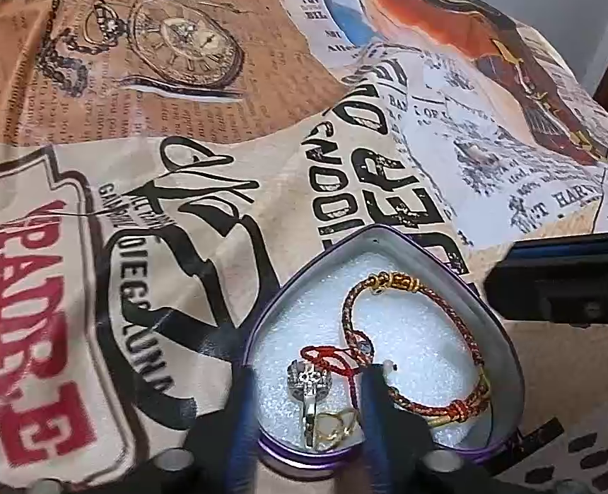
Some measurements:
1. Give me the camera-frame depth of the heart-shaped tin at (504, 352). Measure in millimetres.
The camera is 149 mm from the heart-shaped tin at (504, 352).
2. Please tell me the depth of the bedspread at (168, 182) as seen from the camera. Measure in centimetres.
Estimated at 27.1 cm.
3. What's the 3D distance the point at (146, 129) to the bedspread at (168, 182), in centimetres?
About 9.2 cm.
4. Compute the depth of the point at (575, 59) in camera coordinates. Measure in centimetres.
Around 166.1 cm.
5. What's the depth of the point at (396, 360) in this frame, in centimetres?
It's about 15.3 cm away.
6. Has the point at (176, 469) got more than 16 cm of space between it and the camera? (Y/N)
N.
